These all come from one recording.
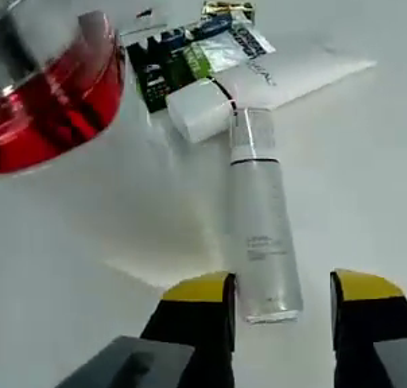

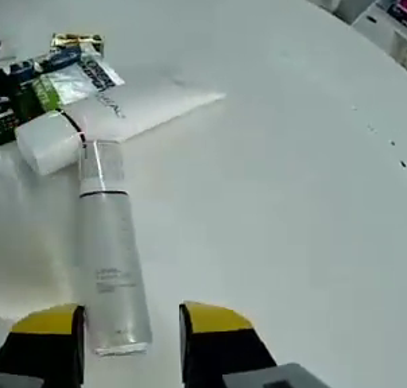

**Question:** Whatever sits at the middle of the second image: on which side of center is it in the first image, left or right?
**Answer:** right

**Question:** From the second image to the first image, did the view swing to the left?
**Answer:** yes

